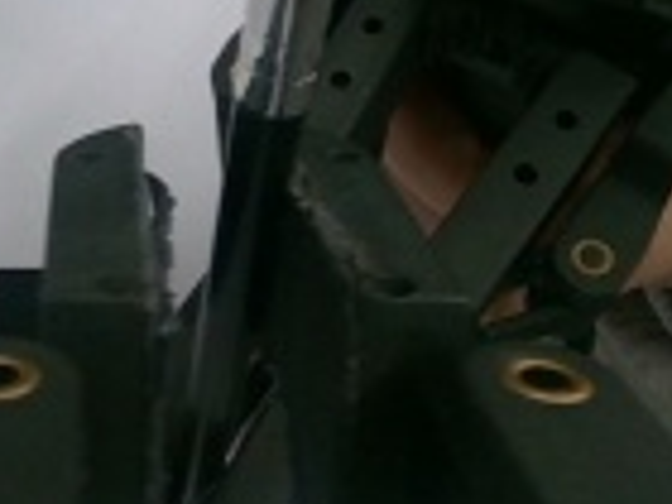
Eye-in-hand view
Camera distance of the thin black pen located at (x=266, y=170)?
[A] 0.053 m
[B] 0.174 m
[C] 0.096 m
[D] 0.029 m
C
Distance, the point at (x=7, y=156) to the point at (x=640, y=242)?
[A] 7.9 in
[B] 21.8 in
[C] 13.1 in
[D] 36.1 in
A
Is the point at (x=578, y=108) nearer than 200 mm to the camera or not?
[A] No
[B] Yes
B
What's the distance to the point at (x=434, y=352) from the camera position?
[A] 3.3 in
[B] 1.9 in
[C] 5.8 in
A
